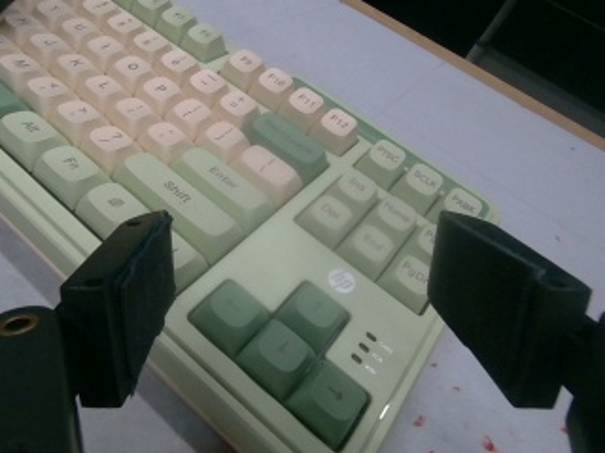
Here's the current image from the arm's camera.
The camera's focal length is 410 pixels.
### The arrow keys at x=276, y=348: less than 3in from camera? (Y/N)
N.

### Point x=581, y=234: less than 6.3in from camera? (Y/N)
N.

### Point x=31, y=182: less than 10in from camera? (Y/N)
Y.

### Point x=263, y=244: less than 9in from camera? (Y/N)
Y.

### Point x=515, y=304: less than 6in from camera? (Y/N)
Y.

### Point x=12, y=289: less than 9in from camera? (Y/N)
Y.

